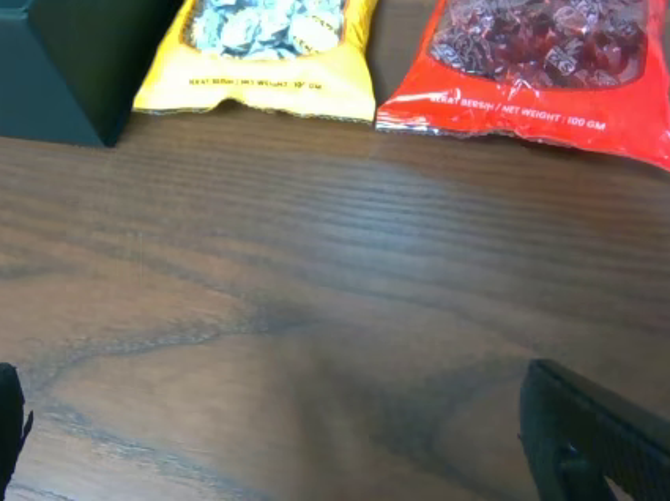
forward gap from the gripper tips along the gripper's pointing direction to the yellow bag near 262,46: 6.8 inches.
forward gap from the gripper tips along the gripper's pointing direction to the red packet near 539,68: 5.3 inches.
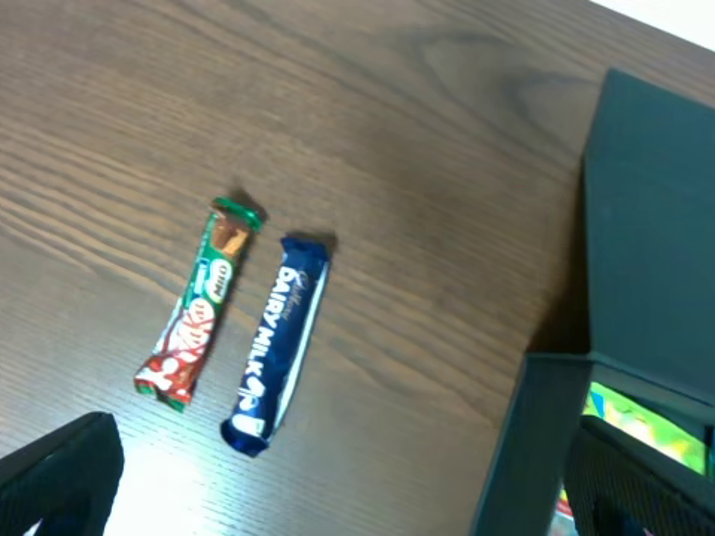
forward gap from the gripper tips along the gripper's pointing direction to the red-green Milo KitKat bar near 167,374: 6.9 inches.
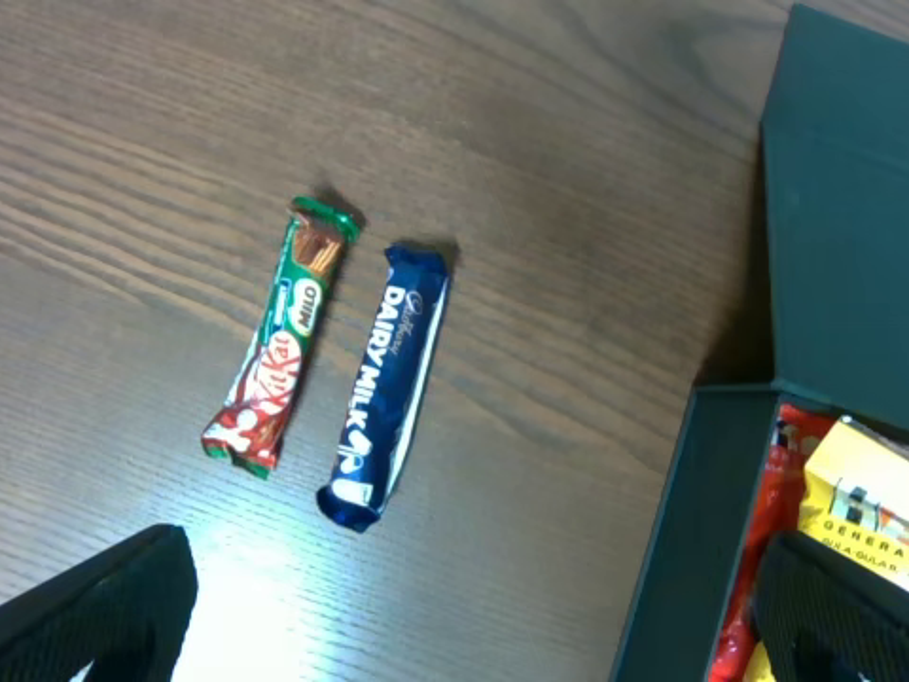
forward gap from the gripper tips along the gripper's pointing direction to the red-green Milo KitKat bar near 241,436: 7.0 inches.
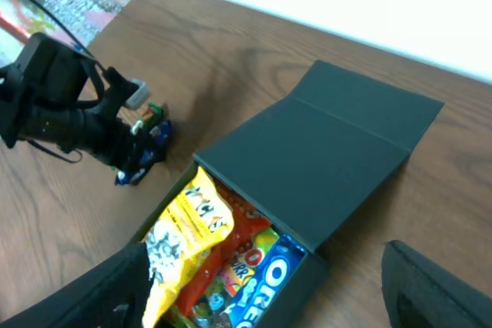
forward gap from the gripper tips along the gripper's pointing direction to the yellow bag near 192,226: 8.6 inches.
